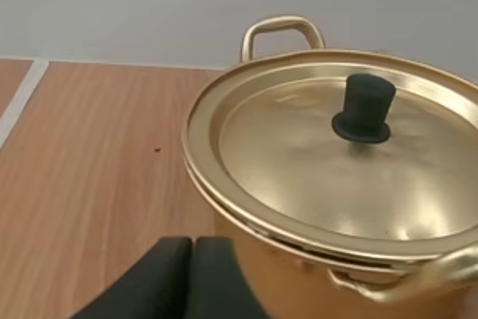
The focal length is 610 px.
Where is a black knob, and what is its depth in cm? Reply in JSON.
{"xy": [370, 93], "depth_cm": 27.2}
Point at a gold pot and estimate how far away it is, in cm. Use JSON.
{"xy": [370, 183], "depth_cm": 25.7}
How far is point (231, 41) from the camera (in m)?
0.487
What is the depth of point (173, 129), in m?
0.419
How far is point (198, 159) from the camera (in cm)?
26.7
